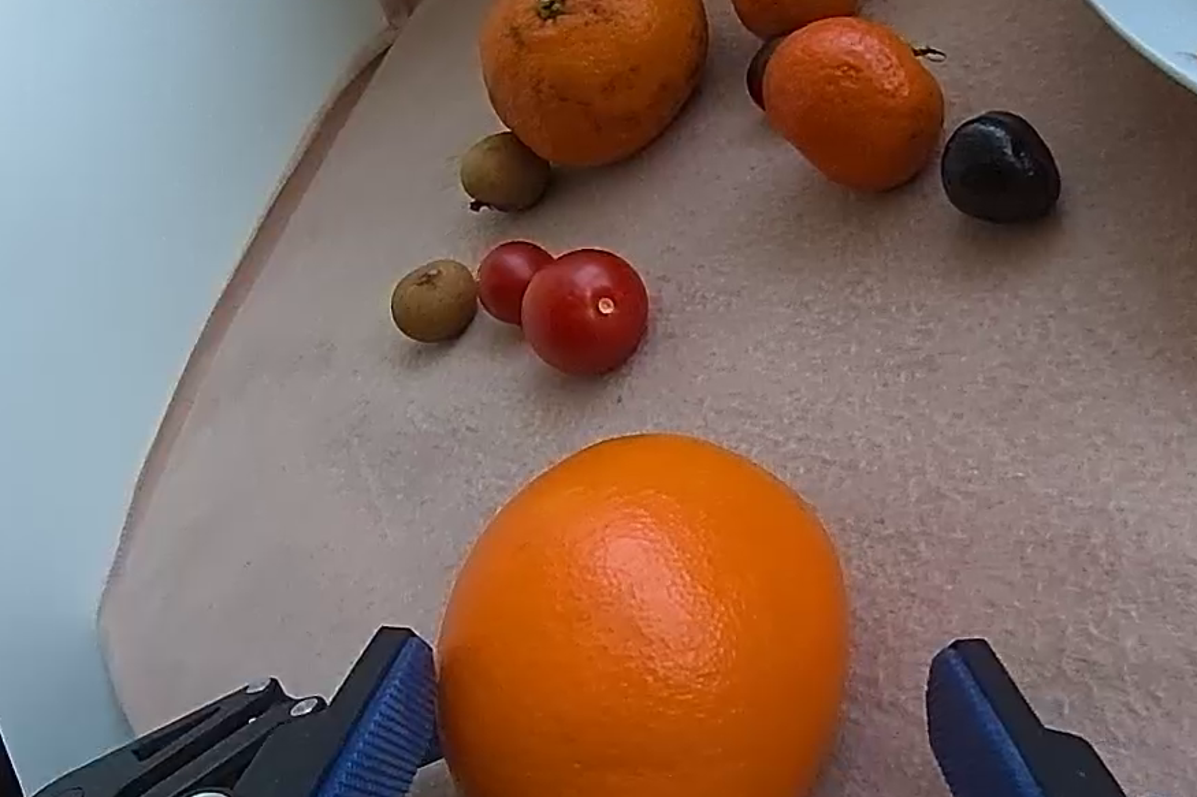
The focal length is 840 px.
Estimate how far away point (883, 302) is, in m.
0.171
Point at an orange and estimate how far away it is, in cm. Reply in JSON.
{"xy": [649, 617], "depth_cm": 10.7}
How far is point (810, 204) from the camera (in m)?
0.195
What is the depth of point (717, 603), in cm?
10.9
